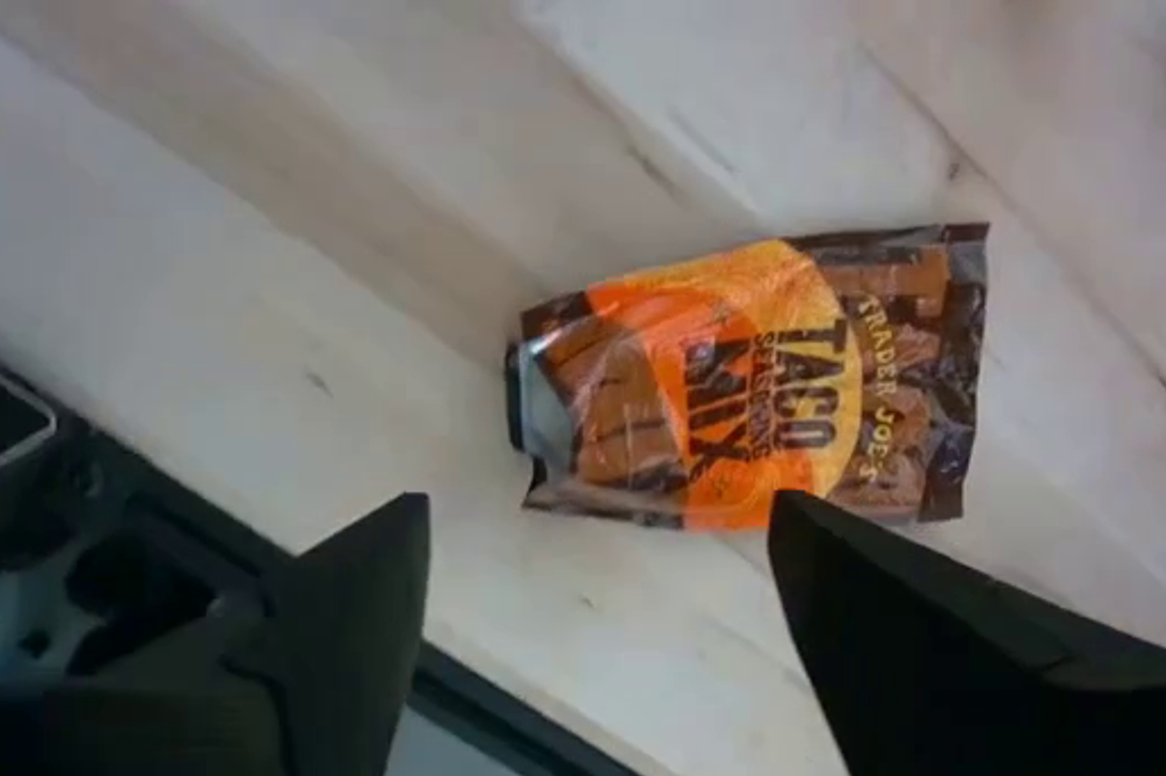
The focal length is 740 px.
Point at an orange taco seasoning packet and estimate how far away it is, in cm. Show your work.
Location: (754, 384)
Endpoints: (743, 248), (755, 527)
Span in pixels = sqrt((755 - 743)**2 + (527 - 248)**2) = 279 px
Actual span ~ 7.3 cm
Depth = focal length * actual span / span in pixels = 740 * 7.3 / 279 = 19.4 cm
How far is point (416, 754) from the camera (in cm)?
21.2
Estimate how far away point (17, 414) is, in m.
0.16
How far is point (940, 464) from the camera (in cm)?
20.0
